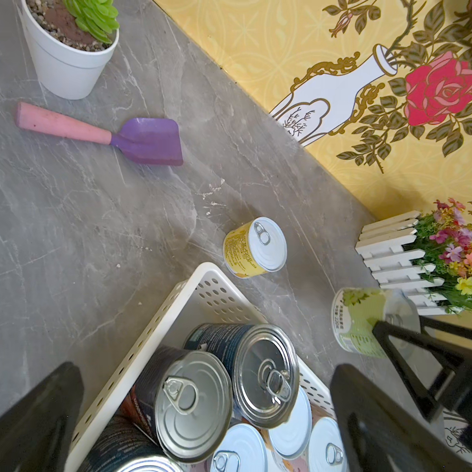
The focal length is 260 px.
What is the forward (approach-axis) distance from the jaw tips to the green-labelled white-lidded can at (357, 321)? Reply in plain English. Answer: To be level with the green-labelled white-lidded can at (357, 321), the gripper must still advance 16.1 cm.
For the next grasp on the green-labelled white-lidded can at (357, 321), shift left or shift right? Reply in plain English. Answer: The green-labelled white-lidded can at (357, 321) is positioned to the gripper's right.
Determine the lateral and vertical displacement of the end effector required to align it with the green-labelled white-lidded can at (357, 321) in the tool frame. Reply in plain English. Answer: To line the gripper up with the green-labelled white-lidded can at (357, 321) in its own frame, it should move 17.8 cm to the right and 13.6 cm down.
